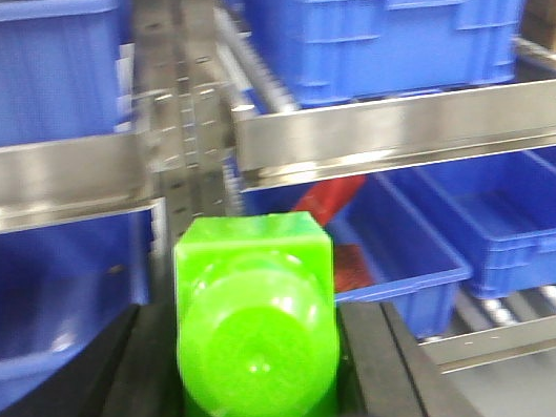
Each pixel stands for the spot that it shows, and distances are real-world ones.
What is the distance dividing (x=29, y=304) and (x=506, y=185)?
121.8 cm

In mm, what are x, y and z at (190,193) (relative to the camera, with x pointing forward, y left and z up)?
(684, 116, 20)

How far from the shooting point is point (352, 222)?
1391mm

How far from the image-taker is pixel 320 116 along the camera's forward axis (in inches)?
25.88

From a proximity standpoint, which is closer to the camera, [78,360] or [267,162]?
[78,360]

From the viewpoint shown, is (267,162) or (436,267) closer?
(267,162)

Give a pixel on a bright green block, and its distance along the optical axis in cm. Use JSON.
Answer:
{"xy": [251, 265], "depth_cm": 10.0}

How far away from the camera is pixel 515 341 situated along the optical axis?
3.960 ft

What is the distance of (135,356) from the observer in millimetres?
96

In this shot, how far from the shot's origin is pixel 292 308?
9.4 centimetres

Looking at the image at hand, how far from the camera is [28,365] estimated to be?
79.2 cm

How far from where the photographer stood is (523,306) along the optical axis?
3.956ft

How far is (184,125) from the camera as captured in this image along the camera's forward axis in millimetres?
644

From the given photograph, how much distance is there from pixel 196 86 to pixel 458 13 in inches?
14.14

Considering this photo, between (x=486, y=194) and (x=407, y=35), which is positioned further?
(x=486, y=194)

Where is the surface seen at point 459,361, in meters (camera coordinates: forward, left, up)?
(1.194, -0.401, -0.339)

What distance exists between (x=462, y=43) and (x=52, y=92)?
0.531m

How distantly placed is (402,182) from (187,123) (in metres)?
0.779
